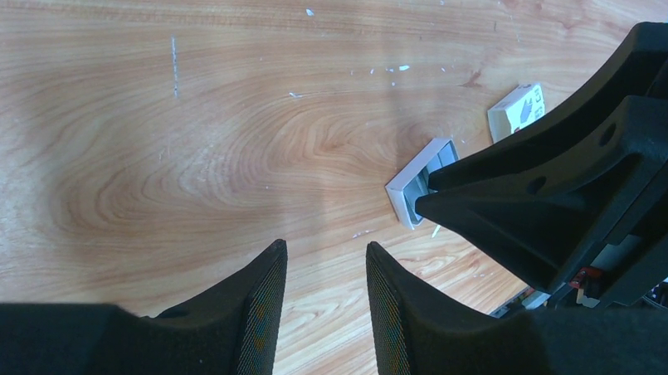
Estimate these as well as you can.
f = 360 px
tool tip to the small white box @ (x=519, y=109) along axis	15 centimetres
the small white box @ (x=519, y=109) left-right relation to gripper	right
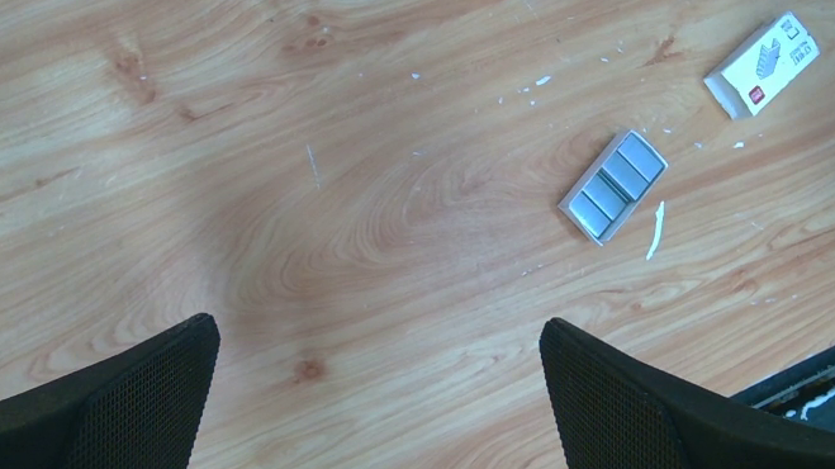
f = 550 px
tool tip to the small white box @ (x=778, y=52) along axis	20 centimetres
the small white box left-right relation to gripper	right
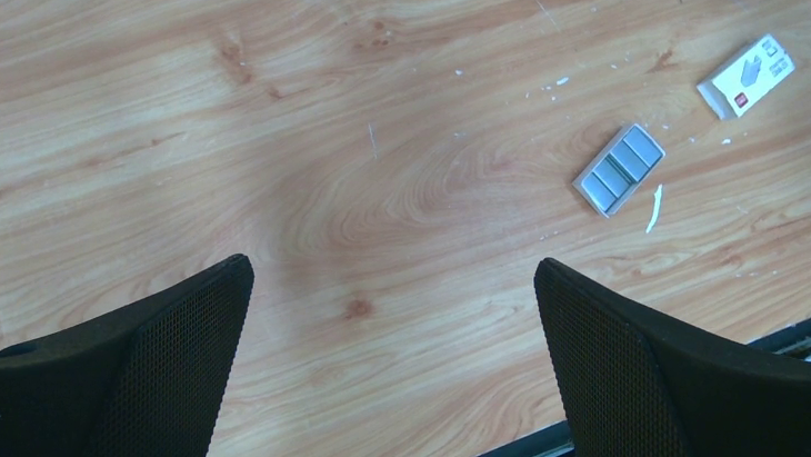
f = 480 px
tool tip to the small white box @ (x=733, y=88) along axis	18 centimetres
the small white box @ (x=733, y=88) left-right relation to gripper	right
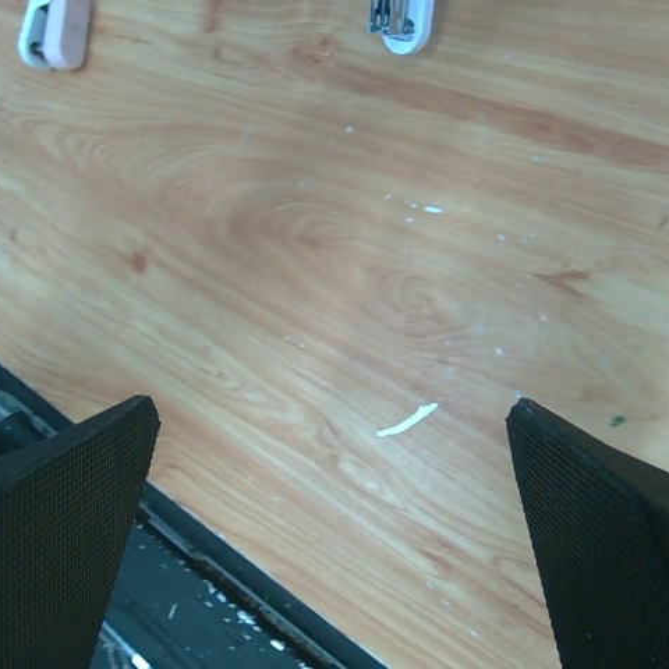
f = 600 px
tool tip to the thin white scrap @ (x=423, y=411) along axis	8 centimetres
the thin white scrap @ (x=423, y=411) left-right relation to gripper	right
